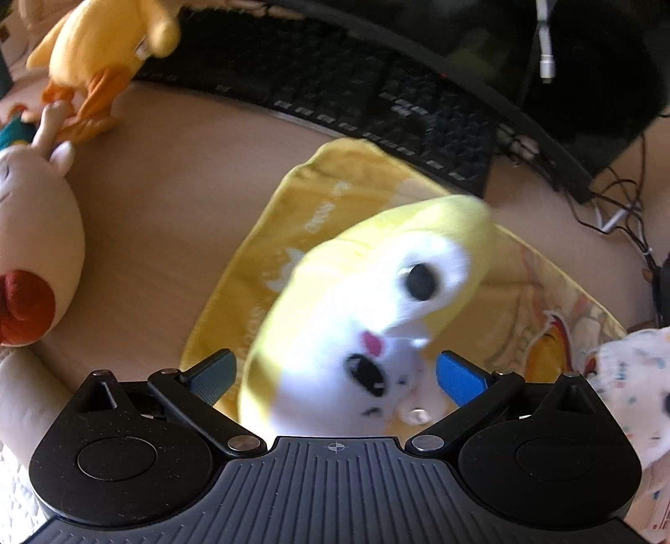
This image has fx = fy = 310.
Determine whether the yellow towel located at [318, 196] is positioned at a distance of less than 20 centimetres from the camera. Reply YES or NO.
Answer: NO
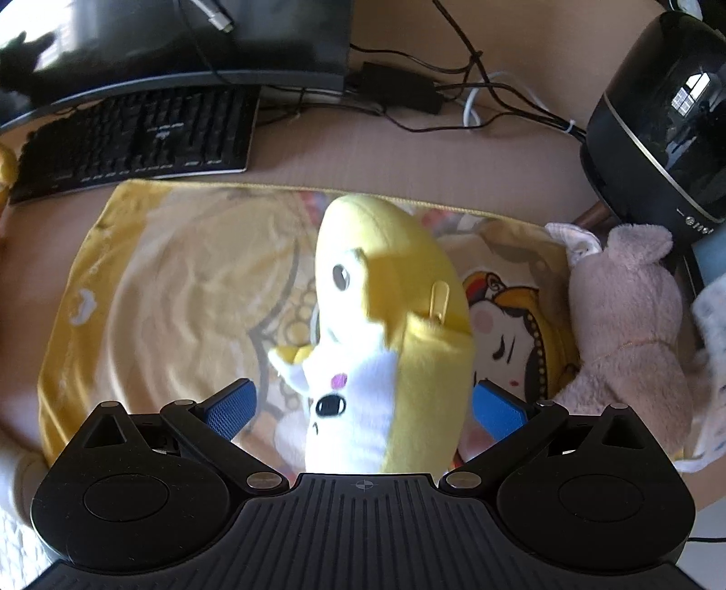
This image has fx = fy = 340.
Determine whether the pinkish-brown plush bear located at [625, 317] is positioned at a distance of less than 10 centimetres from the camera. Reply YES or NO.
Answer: NO
